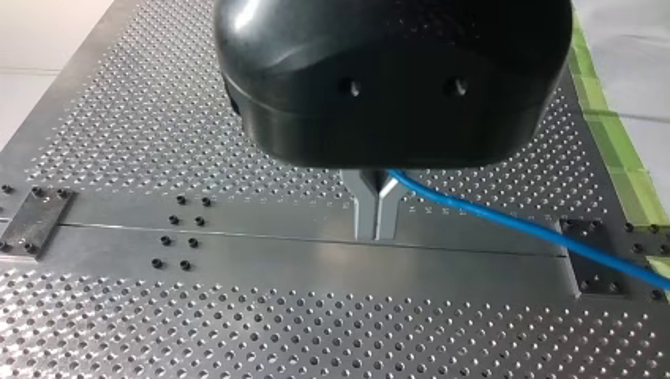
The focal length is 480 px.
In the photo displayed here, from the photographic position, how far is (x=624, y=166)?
2.062 feet

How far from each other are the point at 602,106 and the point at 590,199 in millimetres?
200

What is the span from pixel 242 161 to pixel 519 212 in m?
0.350

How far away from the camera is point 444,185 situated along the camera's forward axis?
1.970ft

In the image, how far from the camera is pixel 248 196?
1.912 feet

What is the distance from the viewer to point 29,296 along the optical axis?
490mm

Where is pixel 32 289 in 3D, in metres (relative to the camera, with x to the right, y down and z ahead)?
(-0.316, 0.088, 0.494)

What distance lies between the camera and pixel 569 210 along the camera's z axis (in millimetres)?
577

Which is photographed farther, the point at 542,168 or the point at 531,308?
the point at 542,168

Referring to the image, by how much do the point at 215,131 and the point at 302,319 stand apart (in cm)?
30.9

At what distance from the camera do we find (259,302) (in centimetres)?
49.4

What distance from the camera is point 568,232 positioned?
0.550 meters

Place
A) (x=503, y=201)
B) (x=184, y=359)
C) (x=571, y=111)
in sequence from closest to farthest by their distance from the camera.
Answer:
(x=184, y=359) → (x=503, y=201) → (x=571, y=111)

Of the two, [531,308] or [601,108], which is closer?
[531,308]

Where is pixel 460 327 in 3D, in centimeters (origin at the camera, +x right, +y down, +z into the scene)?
(11.9, 12.2, 47.6)

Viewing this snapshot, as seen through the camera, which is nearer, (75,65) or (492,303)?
(492,303)

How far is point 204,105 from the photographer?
69.6 centimetres

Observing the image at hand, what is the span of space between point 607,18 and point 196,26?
740mm

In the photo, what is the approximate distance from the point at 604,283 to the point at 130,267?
1.647 ft

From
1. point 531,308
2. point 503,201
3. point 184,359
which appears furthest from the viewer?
point 503,201

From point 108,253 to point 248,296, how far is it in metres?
0.167

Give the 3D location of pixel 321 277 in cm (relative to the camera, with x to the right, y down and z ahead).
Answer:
(-2.0, 7.7, 51.1)

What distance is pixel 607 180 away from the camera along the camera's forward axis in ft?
2.005
